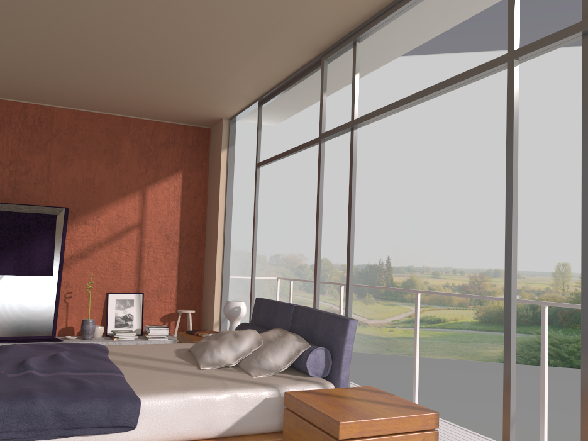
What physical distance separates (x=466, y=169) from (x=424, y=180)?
177cm

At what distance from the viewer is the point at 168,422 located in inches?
114

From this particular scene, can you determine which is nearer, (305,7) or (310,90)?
(305,7)

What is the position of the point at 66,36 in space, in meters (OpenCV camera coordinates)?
(-1.97, -1.59, 4.88)

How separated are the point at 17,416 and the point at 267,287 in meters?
22.2

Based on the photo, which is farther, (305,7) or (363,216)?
(363,216)

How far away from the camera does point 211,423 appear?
297 cm

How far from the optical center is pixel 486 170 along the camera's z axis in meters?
22.7

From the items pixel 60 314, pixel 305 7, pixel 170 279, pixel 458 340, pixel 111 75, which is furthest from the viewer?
pixel 458 340

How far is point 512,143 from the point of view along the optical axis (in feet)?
9.43

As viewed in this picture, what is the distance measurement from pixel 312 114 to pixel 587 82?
74.5ft

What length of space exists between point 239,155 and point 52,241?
19256mm

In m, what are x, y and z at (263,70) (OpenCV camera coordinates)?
(-0.30, -1.47, 5.52)

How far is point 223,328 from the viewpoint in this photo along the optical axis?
7213mm

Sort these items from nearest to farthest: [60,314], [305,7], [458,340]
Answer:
[305,7], [60,314], [458,340]

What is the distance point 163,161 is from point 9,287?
248cm

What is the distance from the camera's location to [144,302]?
24.3 ft

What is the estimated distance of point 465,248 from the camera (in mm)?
22632

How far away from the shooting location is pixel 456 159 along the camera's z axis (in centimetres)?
2305

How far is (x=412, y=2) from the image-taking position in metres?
3.82

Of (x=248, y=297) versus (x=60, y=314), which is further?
(x=248, y=297)

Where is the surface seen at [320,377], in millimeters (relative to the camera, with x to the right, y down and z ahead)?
(166, 981, 3475)

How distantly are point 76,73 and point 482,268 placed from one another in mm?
19591
